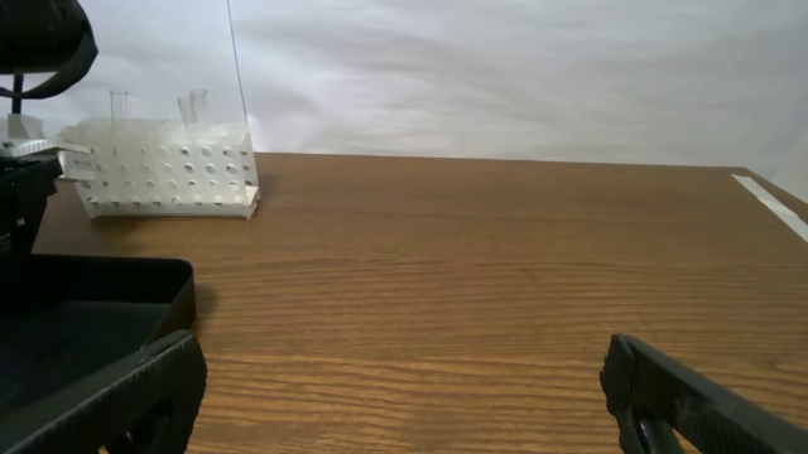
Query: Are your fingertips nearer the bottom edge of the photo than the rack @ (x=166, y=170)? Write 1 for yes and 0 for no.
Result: 1
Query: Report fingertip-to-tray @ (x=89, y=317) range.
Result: around 13.4 inches
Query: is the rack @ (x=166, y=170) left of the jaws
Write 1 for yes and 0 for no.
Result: 1
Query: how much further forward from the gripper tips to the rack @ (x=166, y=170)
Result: around 13.1 inches
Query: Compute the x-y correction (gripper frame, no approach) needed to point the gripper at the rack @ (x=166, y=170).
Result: left 10.0 inches / down 3.0 inches
